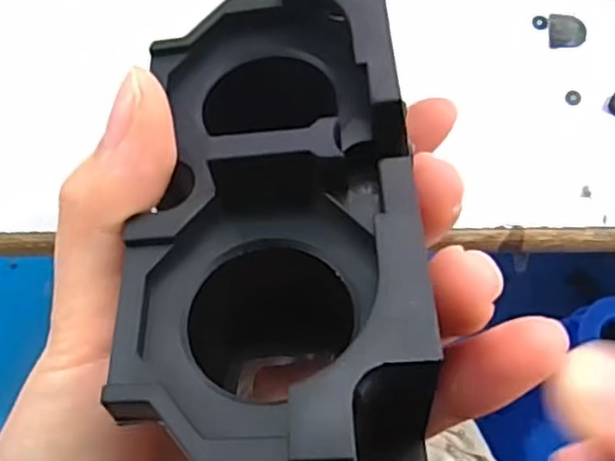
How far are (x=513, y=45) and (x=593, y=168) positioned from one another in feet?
0.14

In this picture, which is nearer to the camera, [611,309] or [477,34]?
[477,34]

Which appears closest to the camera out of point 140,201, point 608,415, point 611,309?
point 608,415

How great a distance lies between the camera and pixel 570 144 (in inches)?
7.91

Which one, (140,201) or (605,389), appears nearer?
(605,389)

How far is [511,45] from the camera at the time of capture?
0.677ft

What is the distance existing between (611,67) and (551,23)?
0.02 meters

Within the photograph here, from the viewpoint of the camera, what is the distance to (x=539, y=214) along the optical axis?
195 millimetres

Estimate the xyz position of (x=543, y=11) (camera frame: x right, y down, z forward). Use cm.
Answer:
(7.1, -6.7, 20.8)

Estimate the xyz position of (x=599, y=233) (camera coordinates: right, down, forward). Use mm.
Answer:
(83, 1, 197)

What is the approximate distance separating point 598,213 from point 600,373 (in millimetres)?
122

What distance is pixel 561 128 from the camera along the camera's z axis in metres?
0.20

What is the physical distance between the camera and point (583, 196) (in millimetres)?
197

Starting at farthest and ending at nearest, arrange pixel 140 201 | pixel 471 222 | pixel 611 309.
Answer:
pixel 611 309
pixel 471 222
pixel 140 201

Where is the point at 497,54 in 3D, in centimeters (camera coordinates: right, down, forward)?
(5.7, -5.3, 20.5)

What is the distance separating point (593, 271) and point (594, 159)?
853 mm

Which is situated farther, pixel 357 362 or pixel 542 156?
pixel 542 156

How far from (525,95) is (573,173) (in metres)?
0.03

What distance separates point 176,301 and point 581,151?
0.14 meters

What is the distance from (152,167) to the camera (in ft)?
0.37

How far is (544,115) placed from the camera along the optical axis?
0.665 feet

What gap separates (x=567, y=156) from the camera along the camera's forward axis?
0.657 feet

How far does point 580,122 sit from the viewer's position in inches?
7.97
